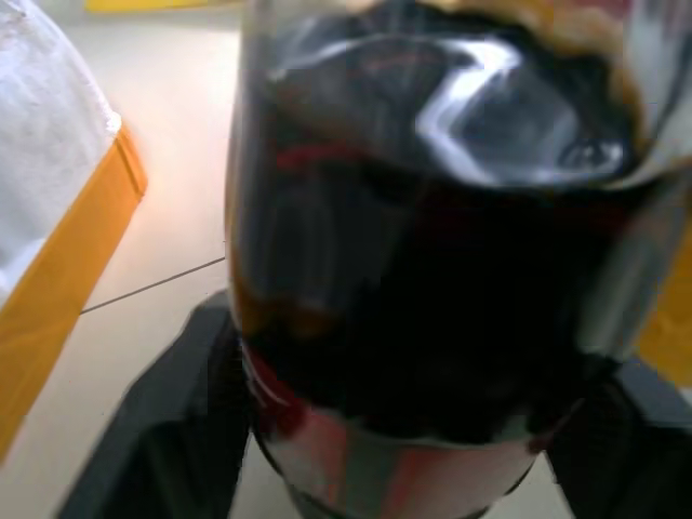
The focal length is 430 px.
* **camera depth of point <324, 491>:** 7 cm.
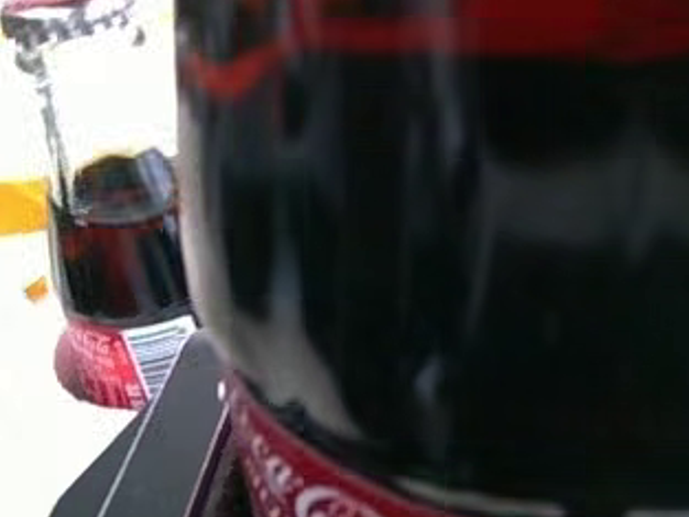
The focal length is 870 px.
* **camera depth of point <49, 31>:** 19 cm.
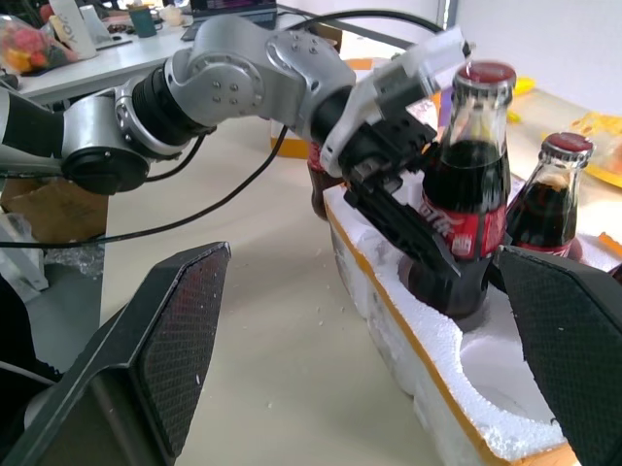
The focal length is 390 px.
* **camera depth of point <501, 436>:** 19 cm.
